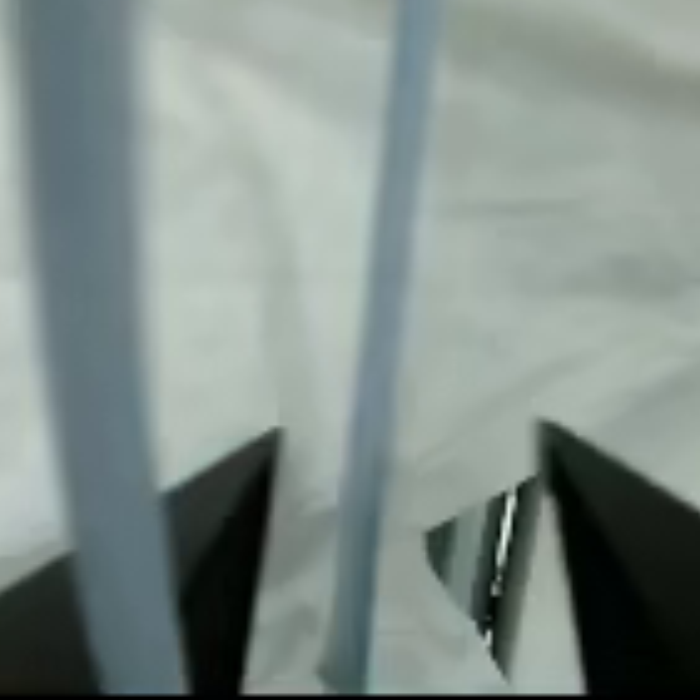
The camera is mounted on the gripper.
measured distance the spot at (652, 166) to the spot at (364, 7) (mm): 91
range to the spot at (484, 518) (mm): 314
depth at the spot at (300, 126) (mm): 295
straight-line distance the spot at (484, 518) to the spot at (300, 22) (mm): 136
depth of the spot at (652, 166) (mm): 326
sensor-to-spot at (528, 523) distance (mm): 316
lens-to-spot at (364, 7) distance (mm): 302
